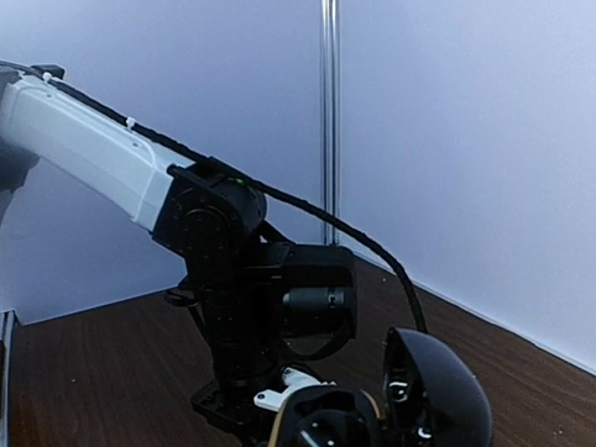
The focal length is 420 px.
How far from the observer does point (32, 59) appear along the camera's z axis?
57.8 centimetres

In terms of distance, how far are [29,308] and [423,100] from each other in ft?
2.71

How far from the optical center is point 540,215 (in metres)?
0.54

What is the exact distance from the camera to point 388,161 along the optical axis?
0.81 metres

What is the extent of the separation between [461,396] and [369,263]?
796mm

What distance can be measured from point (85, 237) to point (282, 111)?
0.47m

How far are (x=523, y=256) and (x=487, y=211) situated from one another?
94 mm

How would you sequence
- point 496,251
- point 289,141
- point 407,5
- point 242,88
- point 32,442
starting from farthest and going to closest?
point 289,141
point 242,88
point 407,5
point 496,251
point 32,442

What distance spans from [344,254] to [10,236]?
0.64 m

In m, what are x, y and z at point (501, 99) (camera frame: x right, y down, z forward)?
(0.307, -0.192, 0.567)

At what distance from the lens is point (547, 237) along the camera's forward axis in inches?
21.20

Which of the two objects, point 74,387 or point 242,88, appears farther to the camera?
point 242,88

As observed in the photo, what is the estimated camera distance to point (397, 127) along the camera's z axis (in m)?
0.77

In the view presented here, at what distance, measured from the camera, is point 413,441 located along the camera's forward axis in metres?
0.07

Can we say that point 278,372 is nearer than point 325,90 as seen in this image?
Yes

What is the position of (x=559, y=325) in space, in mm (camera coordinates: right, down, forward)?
(393, 152, 533)

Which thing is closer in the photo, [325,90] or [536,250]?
[536,250]

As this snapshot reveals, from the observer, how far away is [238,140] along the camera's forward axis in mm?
832

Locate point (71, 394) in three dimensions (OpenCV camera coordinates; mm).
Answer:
(-303, 222, 468)

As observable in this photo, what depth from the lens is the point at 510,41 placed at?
0.53 m

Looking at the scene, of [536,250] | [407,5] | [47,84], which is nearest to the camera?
[47,84]

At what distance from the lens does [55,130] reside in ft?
0.93

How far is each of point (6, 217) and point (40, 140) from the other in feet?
1.51
